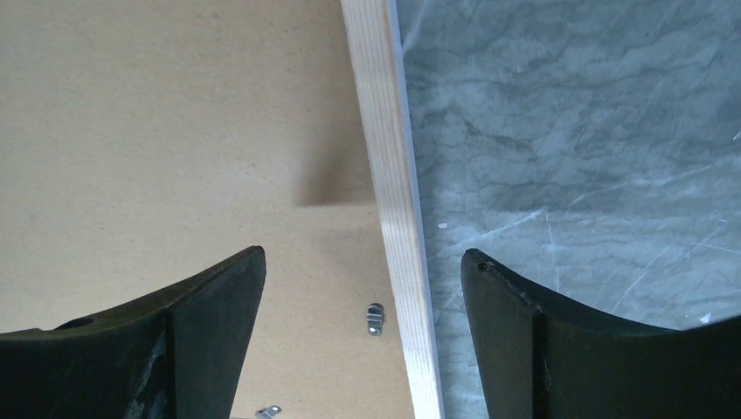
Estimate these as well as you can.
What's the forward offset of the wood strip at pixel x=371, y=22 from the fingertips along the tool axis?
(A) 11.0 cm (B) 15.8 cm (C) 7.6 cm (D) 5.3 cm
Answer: D
